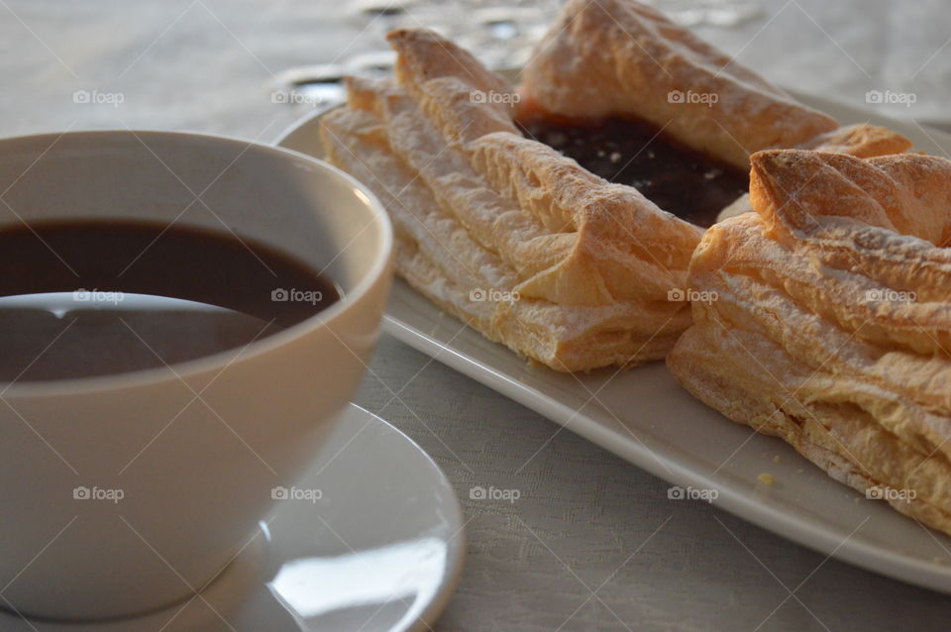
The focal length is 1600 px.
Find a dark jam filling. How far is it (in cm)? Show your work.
Position in the image: (644, 162)
Endpoints: (519, 121), (739, 196)
Apparent size = √((739 − 519)² + (196 − 121)²) = 232 px
Real size ≈ 5.5 cm
Distance from the camera = focal length × real size / apparent size = 1600 × 5.5 / 232 = 37.9 cm
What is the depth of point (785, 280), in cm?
30.5
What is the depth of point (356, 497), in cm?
27.8
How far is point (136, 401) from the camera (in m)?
0.234
